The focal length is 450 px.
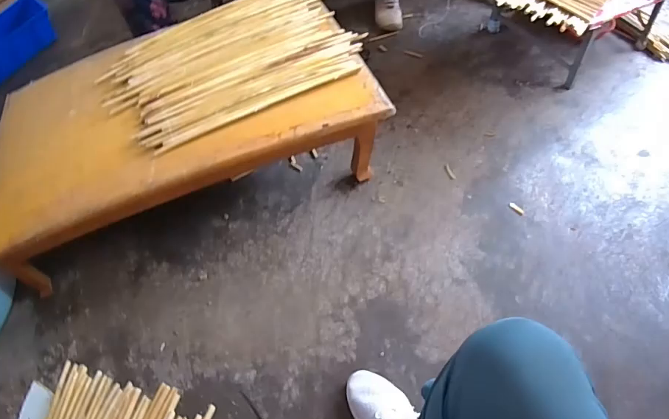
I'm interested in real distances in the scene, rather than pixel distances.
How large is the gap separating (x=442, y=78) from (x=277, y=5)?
21.66 inches

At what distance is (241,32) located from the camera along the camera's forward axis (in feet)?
3.422

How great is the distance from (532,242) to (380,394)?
0.508 meters

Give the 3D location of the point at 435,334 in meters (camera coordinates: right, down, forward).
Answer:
(0.194, 0.249, 0.856)

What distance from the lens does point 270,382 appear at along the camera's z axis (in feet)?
2.723

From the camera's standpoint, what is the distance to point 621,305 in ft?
2.773

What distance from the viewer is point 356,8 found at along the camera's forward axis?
1653 millimetres

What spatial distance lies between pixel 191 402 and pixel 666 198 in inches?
51.03

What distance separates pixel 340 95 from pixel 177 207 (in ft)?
1.577

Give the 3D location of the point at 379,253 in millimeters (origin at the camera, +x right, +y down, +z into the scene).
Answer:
(95, 94, 973)

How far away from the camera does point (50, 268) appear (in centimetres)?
96.3

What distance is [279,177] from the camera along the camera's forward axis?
110.0 cm

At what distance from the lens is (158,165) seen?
81.2 cm

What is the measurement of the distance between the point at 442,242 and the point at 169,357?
642 millimetres

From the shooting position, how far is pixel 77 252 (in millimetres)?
994

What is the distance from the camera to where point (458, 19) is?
1.488 meters

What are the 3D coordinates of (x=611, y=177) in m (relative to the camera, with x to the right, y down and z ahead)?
(0.754, -0.089, 1.073)
